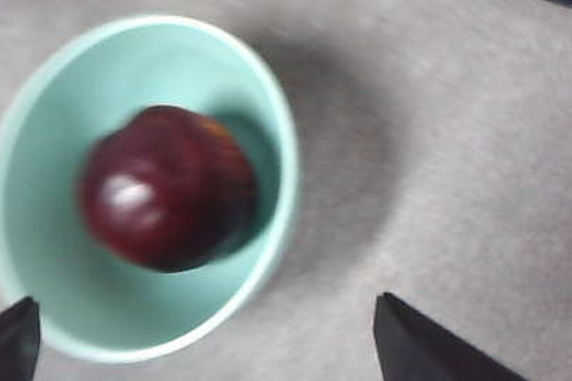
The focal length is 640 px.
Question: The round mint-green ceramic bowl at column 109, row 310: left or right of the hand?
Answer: left

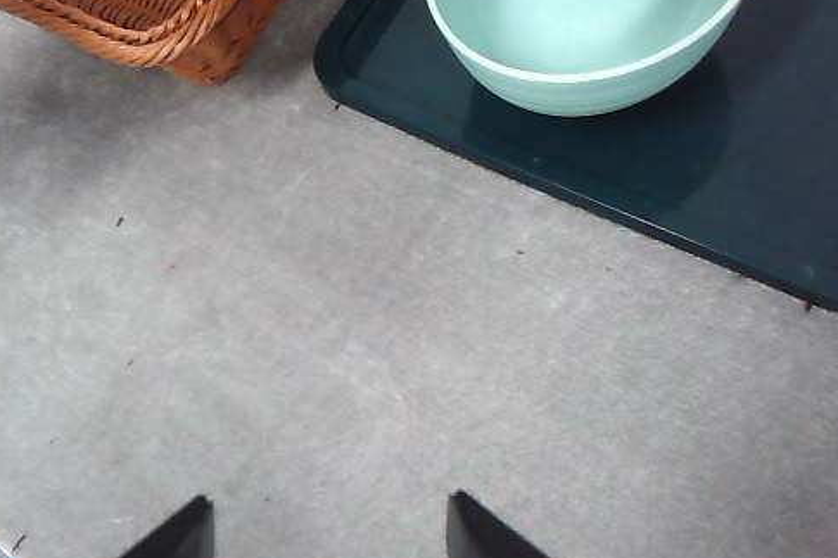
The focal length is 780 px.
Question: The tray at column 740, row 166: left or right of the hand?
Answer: right

